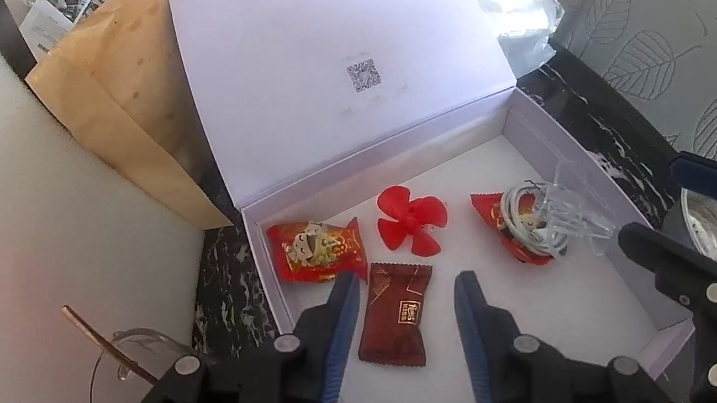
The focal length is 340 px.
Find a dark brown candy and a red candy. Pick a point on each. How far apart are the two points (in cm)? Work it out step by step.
Dark brown candy: pixel (395, 314), depth: about 20.2 cm
Red candy: pixel (316, 250), depth: about 21.1 cm
Offset in the image plane: about 6.4 cm
Depth offset = 21.1 - 20.2 = 0.9 cm
Total distance = sqrt(offset in the image plane^2 + depth offset^2) = sqrt(6.4^2 + 0.9^2) = 6.5 cm
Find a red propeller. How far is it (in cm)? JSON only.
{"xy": [411, 219], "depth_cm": 22.3}
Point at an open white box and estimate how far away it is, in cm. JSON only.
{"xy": [541, 142], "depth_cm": 24.9}
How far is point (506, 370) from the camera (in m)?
0.07
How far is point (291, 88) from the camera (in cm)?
20.5
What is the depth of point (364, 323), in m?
0.20
